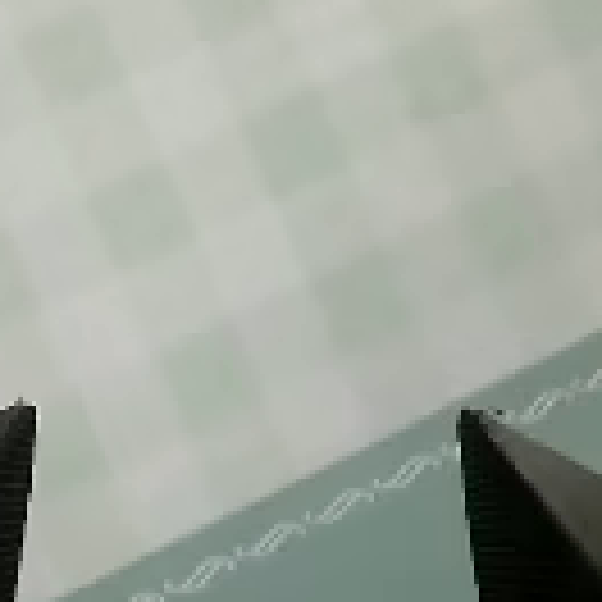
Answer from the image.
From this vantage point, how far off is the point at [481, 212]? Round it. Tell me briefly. About 0.51 metres from the camera.
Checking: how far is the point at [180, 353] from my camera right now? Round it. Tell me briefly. Approximately 0.49 metres.
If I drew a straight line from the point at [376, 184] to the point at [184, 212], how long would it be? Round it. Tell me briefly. Straight line: 0.09 metres.
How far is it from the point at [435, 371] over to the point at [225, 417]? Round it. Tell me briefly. Roughly 0.10 metres in a straight line.
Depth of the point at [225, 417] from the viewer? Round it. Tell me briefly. Estimated at 0.49 metres.
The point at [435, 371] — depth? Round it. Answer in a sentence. I'd say 0.51 metres.
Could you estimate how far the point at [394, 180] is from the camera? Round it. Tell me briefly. Depth: 0.51 metres.
